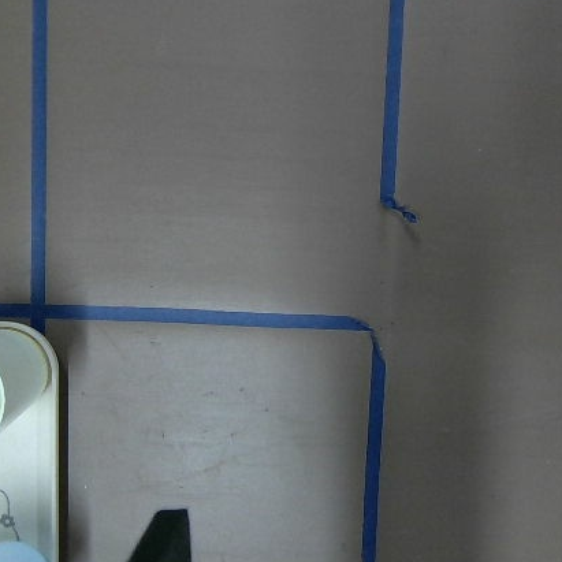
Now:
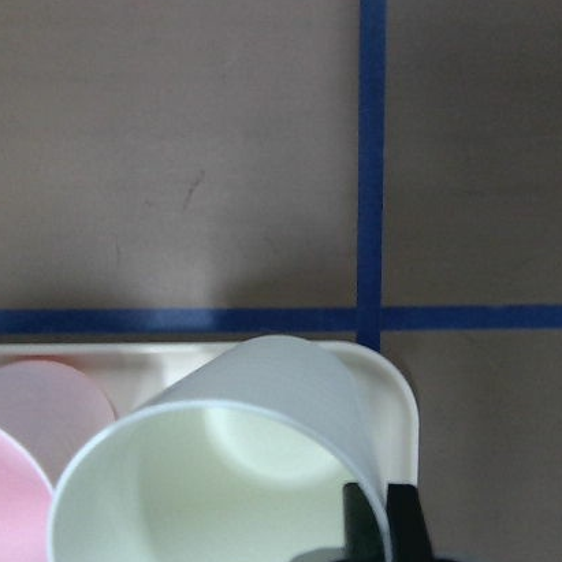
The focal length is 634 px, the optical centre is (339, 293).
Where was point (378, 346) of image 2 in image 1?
[43, 329]
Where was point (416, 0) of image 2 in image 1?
[62, 134]
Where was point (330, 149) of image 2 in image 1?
[15, 213]
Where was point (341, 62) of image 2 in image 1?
[21, 166]
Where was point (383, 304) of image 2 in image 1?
[47, 300]
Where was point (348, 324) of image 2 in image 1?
[26, 313]
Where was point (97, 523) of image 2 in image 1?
out of view
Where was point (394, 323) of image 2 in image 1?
[55, 314]
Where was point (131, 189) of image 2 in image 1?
out of view
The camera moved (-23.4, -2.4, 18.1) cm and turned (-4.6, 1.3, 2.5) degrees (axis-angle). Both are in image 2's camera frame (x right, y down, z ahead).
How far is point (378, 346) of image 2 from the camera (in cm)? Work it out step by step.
Match in image 1: (43, 329)
Lens distortion: small
Corrected for the turn = (43, 329) rotated by (4.6, -1.3, -2.5) degrees = (27, 291)
Parallax in x = 27 - 378 = -351 px
Pixels from centre = 27 - 339 = -312 px
Depth = (focal length * move right - pixels from centre * move ahead) / parallax = (634 * (-23.4) - (-312) * 18.1) / (-351) = (-14835.6 - (-5647.2)) / (-351) = -9188.4 / (-351) = 26.2 cm
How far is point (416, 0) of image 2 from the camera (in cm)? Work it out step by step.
Match in image 1: (62, 134)
Lens distortion: small
Corrected for the turn = (62, 134) rotated by (4.6, -1.3, -2.5) degrees = (30, 90)
Parallax in x = 30 - 416 = -386 px
Pixels from centre = 30 - 339 = -309 px
Depth = (focal length * move right - pixels from centre * move ahead) / parallax = (634 * (-23.4) - (-309) * 18.1) / (-386) = (-14835.6 - (-5592.9)) / (-386) = -9242.7 / (-386) = 23.9 cm
